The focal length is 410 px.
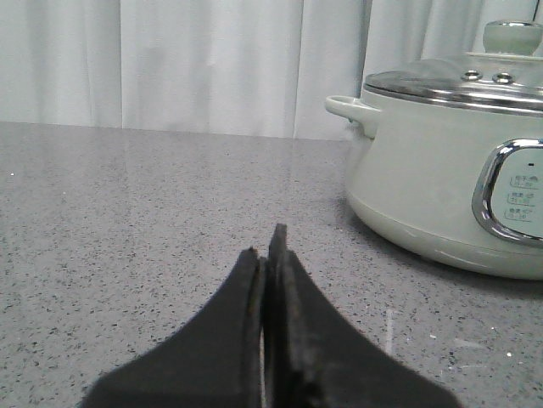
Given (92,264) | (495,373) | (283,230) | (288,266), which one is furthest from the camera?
(92,264)

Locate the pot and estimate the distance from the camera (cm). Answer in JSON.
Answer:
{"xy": [441, 188], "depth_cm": 30.5}

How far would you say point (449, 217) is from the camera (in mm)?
306

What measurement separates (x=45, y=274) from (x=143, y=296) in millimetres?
79

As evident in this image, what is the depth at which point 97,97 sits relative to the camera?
2.438 ft

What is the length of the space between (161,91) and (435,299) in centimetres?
60.0

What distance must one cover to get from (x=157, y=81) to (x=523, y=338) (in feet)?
2.162

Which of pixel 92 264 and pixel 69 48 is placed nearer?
pixel 92 264

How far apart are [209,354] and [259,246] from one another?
29.4cm

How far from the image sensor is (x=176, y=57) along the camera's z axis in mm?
726

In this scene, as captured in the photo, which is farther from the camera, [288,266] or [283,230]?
[283,230]

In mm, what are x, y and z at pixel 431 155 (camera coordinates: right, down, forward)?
(117, -22, 306)

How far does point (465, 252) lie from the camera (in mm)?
307

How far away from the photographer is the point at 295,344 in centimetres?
7.2

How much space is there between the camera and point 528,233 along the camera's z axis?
0.283 metres

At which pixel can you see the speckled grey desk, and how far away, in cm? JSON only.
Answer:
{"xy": [153, 221], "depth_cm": 39.6}

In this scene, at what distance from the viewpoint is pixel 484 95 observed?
0.284 metres

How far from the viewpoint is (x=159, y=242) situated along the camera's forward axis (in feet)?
1.166

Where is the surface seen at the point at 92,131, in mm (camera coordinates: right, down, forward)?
(-317, -95, 737)
